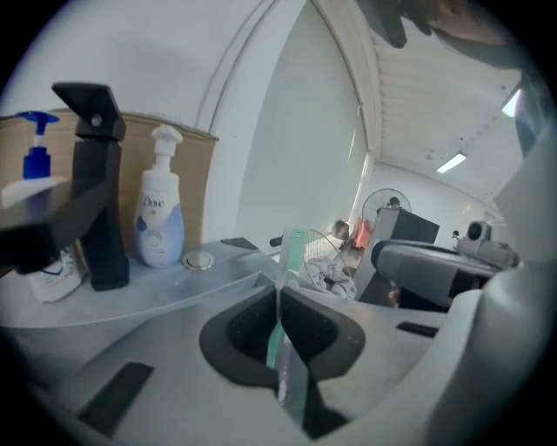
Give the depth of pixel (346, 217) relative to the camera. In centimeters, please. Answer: ~297.5 centimeters.
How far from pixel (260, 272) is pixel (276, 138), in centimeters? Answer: ~64.5 centimeters.
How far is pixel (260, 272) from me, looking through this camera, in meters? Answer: ~0.209 meters.
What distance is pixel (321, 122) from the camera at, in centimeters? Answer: ~83.8 centimeters.
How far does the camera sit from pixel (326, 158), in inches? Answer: ~43.4 inches.
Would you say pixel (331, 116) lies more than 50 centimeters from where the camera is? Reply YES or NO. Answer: YES.
